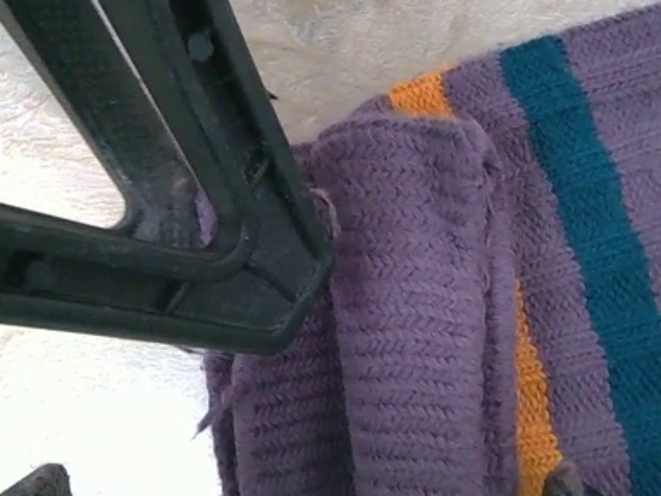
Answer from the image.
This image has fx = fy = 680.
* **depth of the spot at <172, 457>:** 5.0 in
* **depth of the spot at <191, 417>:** 5.0 in
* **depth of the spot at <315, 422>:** 4.1 in
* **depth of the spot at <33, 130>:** 5.8 in
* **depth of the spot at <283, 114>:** 5.2 in
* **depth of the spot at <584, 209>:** 4.2 in
